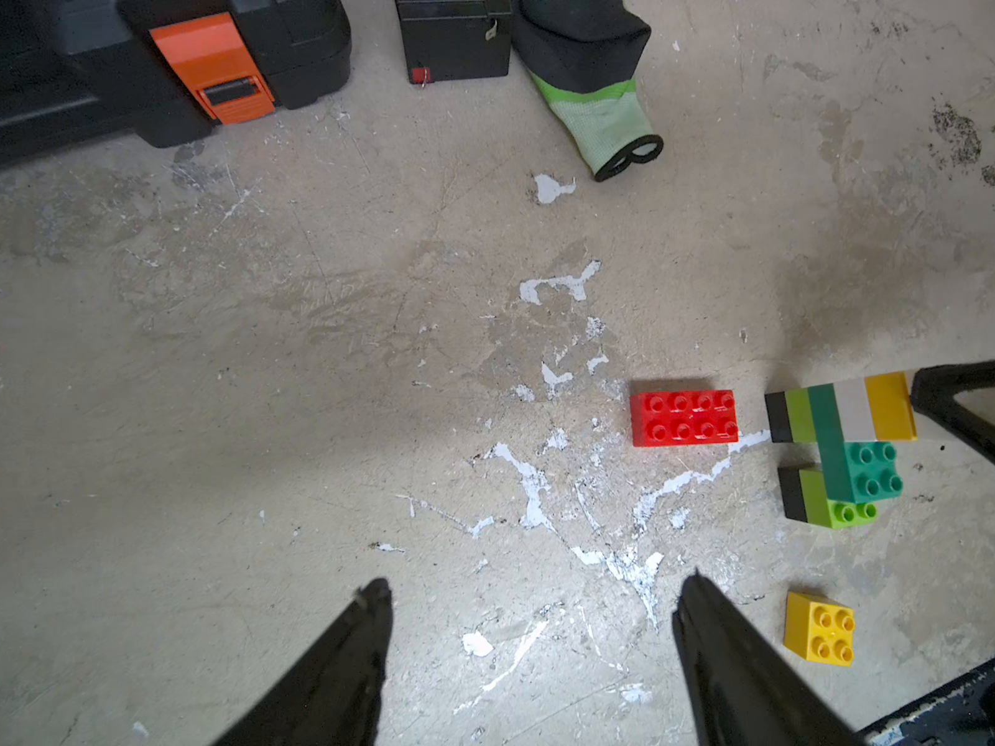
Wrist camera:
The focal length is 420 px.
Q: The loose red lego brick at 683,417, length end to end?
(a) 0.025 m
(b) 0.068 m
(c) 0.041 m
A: (b) 0.068 m
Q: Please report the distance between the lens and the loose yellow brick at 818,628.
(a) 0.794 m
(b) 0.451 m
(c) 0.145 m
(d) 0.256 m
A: (d) 0.256 m
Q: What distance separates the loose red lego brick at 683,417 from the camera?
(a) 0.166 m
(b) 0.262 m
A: (b) 0.262 m
